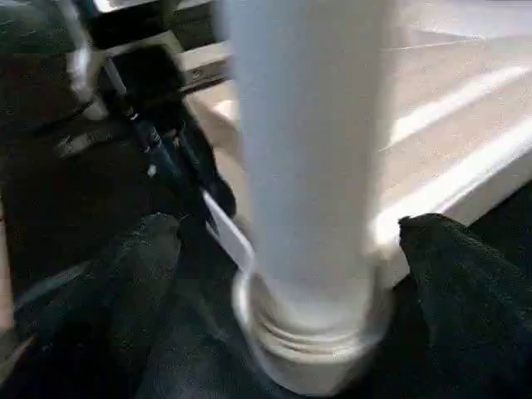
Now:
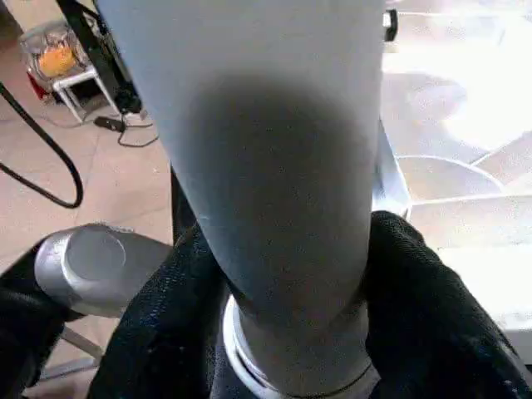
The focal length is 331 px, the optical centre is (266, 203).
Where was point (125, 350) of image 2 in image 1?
on the gripper
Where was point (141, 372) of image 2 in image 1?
on the gripper
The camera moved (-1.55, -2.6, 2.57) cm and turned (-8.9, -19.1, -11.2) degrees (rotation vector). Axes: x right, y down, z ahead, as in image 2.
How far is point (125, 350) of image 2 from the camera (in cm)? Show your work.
In image 1: it moves with the camera, so can't triangulate
Estimated depth: about 6.3 cm
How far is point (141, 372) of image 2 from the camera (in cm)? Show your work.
In image 1: it moves with the camera, so can't triangulate
Estimated depth: about 6.0 cm
